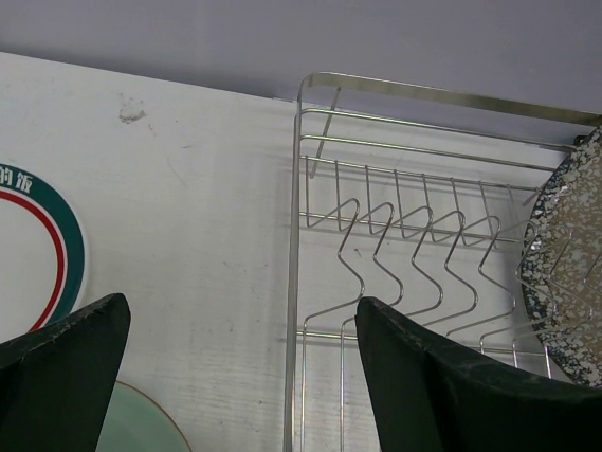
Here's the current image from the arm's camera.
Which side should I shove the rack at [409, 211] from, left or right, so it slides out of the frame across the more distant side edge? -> Right.
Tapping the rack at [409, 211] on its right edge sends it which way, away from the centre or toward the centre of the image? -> Toward the centre.
